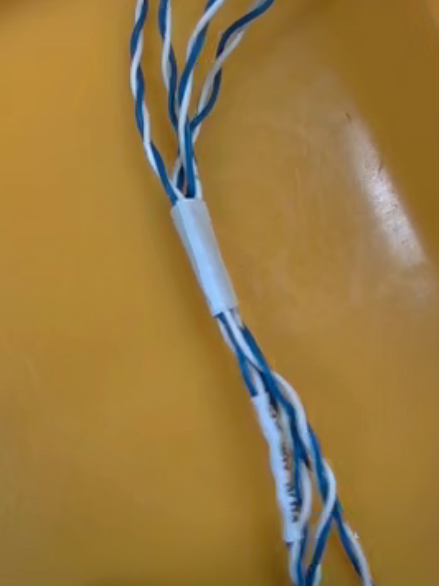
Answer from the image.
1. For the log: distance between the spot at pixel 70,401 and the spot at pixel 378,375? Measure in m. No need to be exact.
0.05 m.
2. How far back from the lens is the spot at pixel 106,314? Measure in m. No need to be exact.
0.11 m.
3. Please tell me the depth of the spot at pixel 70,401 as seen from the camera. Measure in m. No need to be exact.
0.11 m.
